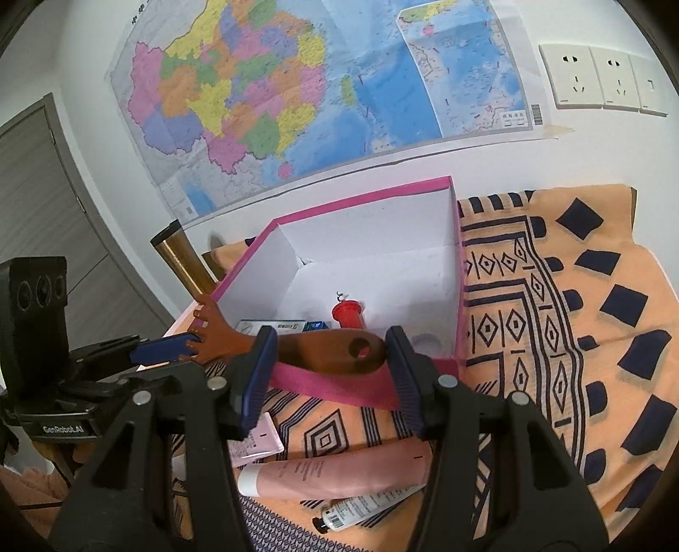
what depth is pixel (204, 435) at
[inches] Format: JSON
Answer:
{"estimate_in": 2}
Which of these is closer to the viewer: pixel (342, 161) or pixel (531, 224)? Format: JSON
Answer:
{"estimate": "pixel (531, 224)"}
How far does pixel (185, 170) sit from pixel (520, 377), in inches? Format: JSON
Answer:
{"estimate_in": 29}
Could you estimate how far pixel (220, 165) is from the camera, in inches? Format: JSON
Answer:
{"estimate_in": 20}
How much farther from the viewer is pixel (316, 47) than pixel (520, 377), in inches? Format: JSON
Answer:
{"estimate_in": 4}
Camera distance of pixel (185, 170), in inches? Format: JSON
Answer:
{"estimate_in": 22}
